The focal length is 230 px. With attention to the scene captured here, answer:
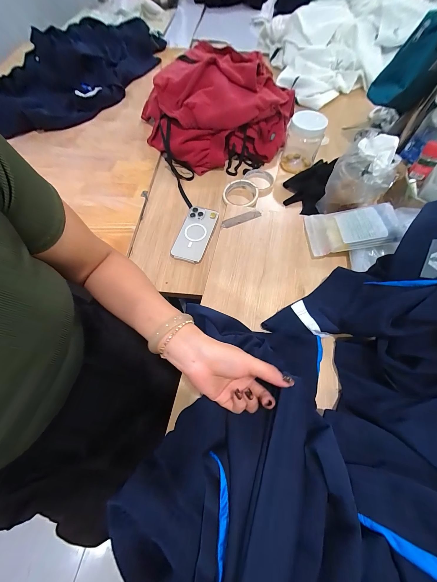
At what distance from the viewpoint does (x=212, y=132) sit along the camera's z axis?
0.623 m

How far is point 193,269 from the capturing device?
1.706 ft

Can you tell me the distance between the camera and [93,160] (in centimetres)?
69.3

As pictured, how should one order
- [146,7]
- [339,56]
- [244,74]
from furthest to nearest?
1. [146,7]
2. [339,56]
3. [244,74]

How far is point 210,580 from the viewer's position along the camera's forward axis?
225 millimetres

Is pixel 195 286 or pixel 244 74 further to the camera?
pixel 244 74

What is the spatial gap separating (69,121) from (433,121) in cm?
104.7

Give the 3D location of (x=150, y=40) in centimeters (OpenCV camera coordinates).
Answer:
(-28.4, -104.7, 94.8)

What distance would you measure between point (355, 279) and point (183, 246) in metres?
0.367

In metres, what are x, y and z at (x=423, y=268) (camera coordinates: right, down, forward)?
(0.299, -0.033, 0.330)

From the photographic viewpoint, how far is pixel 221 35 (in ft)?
3.863

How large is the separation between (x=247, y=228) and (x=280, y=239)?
8.0 cm

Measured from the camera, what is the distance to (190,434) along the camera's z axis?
0.319m

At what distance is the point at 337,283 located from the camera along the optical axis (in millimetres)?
415

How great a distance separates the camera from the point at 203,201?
0.622 metres

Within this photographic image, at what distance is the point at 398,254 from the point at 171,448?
1.476 ft

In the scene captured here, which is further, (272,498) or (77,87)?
(77,87)

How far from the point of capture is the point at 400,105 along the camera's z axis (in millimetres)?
621

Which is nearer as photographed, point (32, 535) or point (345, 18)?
point (32, 535)

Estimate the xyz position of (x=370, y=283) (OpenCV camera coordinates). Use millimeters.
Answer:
(249, -12, 371)

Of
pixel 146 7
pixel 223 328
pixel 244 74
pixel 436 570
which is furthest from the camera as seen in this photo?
pixel 146 7

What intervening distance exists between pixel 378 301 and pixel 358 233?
180 millimetres

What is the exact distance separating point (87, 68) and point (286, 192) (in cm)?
83.7
